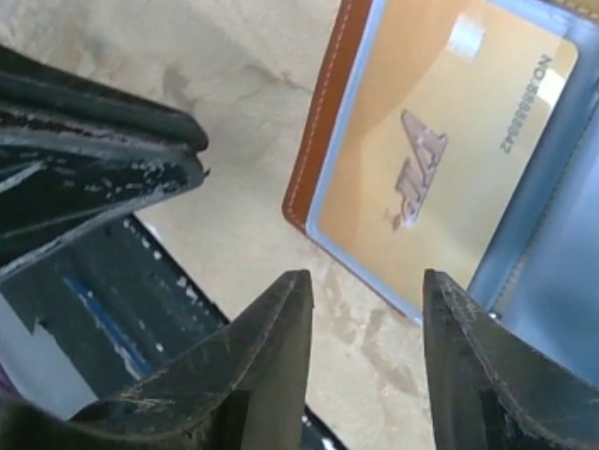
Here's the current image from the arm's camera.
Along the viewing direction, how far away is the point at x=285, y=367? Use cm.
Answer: 11.1 cm
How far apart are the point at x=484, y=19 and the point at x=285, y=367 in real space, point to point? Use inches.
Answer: 3.7 in
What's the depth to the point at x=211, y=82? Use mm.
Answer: 244 mm
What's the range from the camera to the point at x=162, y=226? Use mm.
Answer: 290 mm
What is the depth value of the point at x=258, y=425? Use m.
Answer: 0.086 m
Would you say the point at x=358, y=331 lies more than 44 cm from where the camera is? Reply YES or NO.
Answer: NO
